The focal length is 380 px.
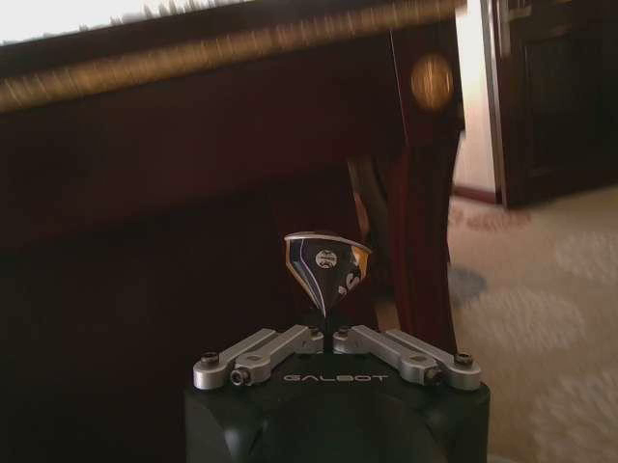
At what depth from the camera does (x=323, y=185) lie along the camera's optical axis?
2.659ft

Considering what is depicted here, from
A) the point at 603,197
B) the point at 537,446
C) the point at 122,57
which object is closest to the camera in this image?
the point at 122,57

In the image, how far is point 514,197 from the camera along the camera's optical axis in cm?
194.3

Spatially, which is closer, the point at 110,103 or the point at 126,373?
the point at 110,103

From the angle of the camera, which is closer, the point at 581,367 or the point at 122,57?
the point at 122,57

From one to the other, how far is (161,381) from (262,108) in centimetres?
72.8

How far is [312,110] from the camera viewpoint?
1.138 feet

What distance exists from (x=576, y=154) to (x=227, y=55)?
213.7cm

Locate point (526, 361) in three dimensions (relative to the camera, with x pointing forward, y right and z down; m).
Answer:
(0.950, 0.562, 0.323)

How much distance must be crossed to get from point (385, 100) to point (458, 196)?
7.191 feet

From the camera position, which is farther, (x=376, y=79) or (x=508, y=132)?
(x=508, y=132)

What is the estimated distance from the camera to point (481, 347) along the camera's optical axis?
1.038m

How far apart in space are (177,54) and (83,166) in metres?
0.123

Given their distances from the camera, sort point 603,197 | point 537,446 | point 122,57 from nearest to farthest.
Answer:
point 122,57, point 537,446, point 603,197

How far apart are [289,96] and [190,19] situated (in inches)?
3.95

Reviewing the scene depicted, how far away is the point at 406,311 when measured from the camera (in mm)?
520

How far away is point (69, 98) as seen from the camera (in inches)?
11.89

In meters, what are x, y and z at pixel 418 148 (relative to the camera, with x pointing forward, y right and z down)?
(0.390, 0.117, -0.089)

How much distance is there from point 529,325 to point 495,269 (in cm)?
37.9

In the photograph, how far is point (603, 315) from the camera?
103.8 cm

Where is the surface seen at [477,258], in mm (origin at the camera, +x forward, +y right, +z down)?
(1548, 708, 99)

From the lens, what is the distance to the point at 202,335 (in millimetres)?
837

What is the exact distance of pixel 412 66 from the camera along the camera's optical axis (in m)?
0.356
